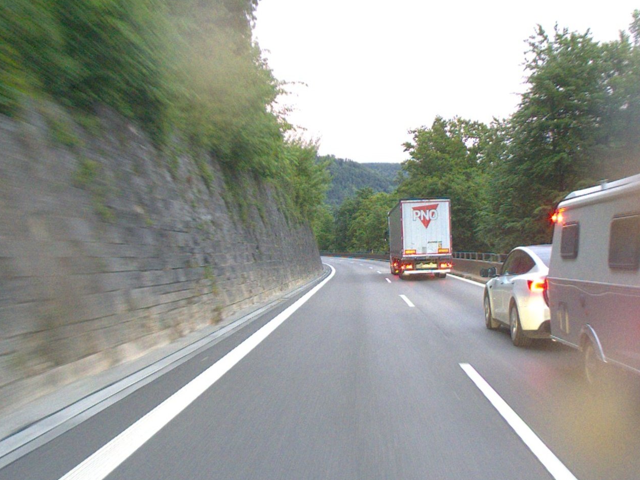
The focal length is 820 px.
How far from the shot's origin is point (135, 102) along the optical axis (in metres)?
16.7

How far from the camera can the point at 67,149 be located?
11.9m

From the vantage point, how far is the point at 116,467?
19.8ft

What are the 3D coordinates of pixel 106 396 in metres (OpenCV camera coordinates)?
(-2.31, 1.62, 9.12)

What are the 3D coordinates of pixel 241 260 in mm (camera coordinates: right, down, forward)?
(-2309, 588, 24554)

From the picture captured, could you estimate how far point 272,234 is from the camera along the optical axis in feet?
116

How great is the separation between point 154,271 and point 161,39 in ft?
13.1

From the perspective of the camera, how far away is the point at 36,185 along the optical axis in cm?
1036

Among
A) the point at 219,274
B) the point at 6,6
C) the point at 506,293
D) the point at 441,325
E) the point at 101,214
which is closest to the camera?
the point at 6,6

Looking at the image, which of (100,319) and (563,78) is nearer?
(100,319)

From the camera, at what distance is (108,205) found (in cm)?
1310

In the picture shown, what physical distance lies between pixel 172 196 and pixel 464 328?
22.1 ft

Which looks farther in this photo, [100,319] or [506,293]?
[506,293]

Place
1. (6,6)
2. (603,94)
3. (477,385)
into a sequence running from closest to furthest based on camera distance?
(477,385) → (6,6) → (603,94)

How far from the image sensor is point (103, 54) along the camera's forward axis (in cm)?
1403

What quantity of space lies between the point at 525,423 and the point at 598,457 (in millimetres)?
1233

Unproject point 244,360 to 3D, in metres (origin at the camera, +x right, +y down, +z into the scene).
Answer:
(-1.12, 1.69, 12.23)

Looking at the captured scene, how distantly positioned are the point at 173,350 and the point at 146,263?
160 centimetres

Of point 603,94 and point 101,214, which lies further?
point 603,94

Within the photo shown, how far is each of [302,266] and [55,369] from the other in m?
37.6

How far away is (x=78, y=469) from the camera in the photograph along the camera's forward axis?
6.00m

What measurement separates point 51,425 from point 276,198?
34145mm

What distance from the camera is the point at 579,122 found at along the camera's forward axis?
199ft
